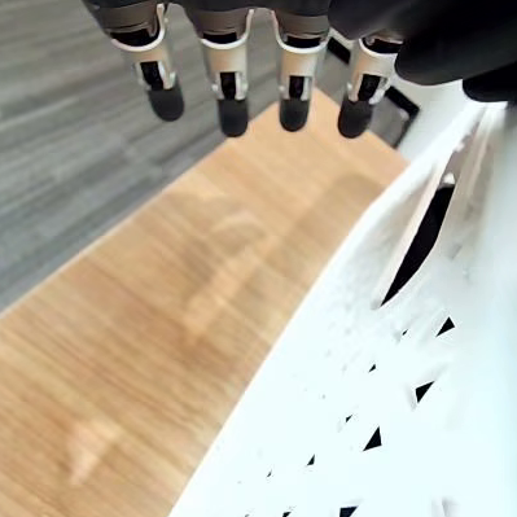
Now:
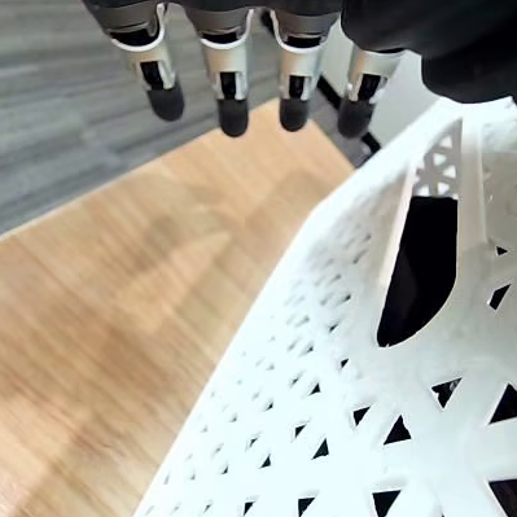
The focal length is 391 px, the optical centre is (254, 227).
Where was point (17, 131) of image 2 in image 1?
[68, 161]
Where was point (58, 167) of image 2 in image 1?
[109, 188]
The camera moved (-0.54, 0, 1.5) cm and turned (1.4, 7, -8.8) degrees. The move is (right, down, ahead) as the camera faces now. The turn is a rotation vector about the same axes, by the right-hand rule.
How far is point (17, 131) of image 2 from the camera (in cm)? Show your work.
In image 1: (68, 161)
Lens distortion: small
Corrected for the turn = (68, 161) rotated by (-1.4, -7, 8.8) degrees = (20, 133)
Shift in x = 20 − 17 = 3 px, too small to triangulate
Depth ≈ 63.6 cm
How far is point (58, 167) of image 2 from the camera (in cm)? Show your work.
In image 1: (109, 188)
Lens distortion: small
Corrected for the turn = (109, 188) rotated by (-1.4, -7, 8.8) degrees = (60, 169)
Shift in x = 60 − 58 = 2 px, too small to triangulate
Depth ≈ 64.8 cm
